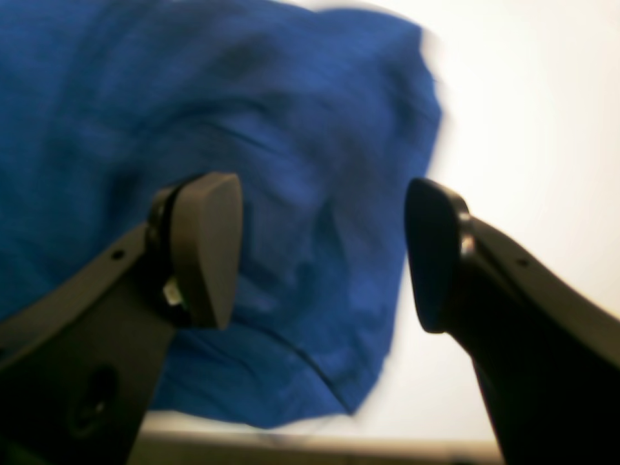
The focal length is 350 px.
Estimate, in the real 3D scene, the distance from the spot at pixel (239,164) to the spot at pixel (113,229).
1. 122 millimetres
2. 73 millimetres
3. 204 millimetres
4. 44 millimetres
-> 2.
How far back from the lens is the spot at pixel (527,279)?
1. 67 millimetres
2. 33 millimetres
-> 1.
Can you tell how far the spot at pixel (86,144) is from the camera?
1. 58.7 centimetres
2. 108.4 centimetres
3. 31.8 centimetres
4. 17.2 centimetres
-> 4.
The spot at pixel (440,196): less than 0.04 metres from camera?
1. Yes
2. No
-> 2.
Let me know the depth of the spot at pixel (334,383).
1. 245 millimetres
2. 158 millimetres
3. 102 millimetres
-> 1.
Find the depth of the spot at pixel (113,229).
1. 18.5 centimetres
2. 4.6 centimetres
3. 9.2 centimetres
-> 1.
